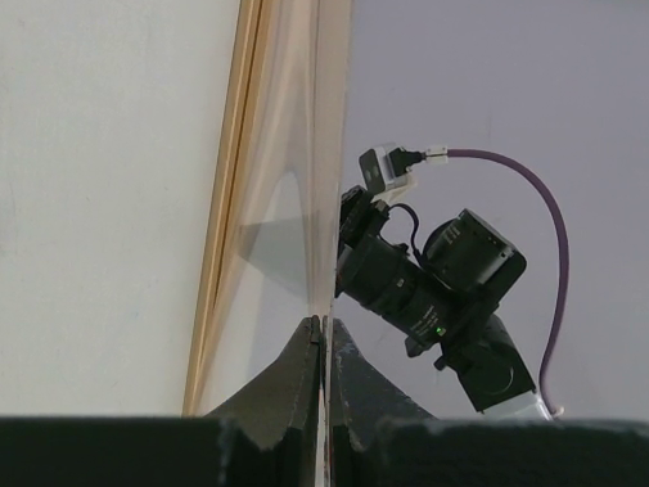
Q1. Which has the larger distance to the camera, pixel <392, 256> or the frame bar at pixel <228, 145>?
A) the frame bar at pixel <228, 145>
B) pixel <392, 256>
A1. B

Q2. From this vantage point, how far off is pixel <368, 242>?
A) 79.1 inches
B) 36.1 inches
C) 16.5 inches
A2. C

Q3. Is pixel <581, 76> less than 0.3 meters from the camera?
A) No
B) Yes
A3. A

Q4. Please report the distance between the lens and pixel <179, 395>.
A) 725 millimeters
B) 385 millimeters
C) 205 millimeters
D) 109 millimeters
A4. B

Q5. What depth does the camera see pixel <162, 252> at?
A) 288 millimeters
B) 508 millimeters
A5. A

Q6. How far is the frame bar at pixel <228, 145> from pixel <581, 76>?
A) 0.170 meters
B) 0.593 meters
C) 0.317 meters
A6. B

